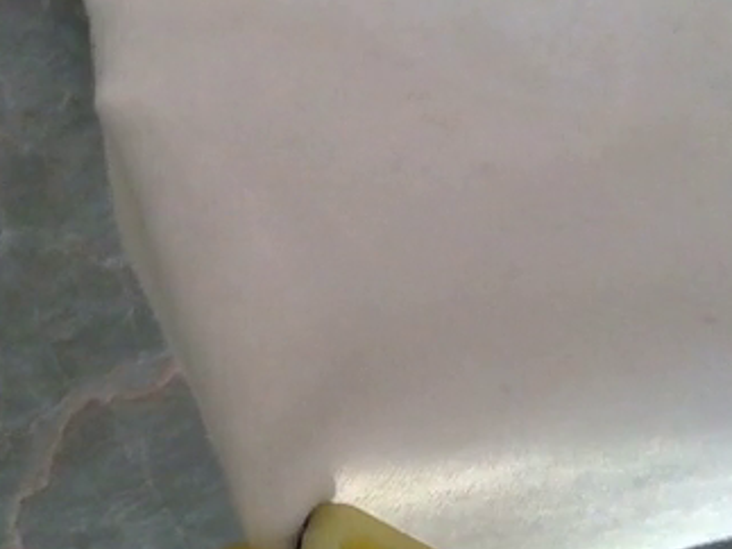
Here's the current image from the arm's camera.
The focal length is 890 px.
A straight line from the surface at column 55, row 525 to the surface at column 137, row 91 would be 10.2 cm long.
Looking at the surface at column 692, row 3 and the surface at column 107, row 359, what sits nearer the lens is the surface at column 107, row 359.
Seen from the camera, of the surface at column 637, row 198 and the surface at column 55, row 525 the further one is the surface at column 637, row 198.
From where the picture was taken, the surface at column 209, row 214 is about 20.9 cm away.
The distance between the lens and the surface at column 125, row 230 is 20.8 cm.
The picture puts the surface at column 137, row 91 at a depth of 20.3 cm.
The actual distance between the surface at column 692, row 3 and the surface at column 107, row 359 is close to 21.7 cm.
